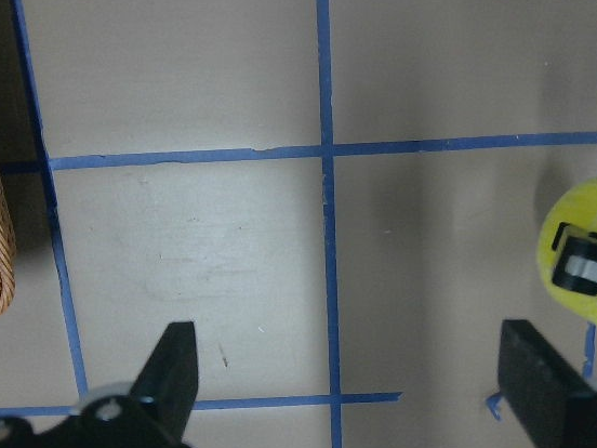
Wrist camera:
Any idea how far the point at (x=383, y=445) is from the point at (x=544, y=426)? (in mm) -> About 400 millimeters.
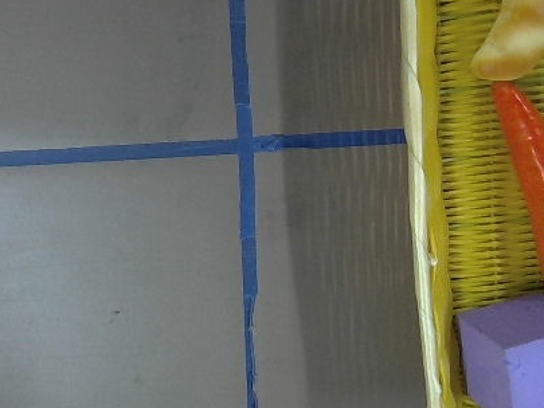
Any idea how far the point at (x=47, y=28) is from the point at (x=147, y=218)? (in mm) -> About 133 millimeters.
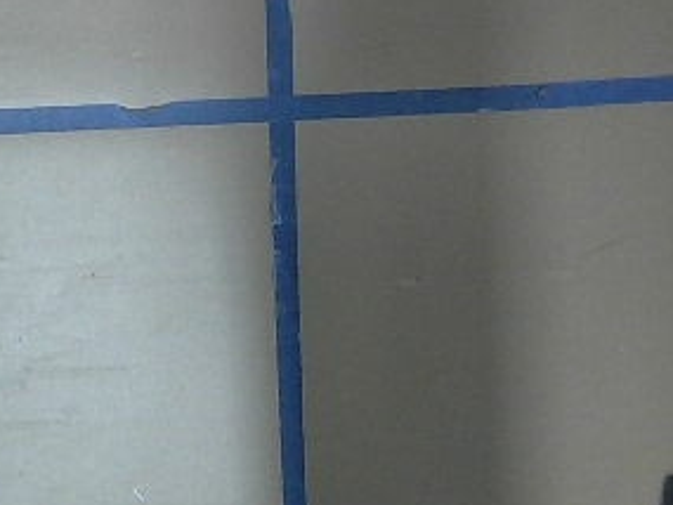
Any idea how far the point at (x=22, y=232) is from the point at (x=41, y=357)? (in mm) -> About 52 millimeters.
